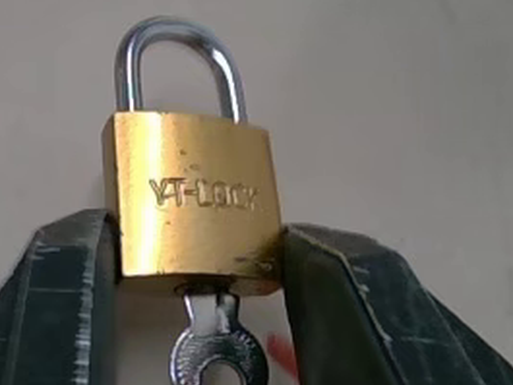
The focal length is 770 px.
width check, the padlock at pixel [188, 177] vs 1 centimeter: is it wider yes
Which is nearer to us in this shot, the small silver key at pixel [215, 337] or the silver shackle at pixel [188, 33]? the small silver key
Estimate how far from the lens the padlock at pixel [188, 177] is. approximately 10.7 centimeters
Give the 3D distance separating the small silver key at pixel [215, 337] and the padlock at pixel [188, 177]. approximately 2.2 centimeters
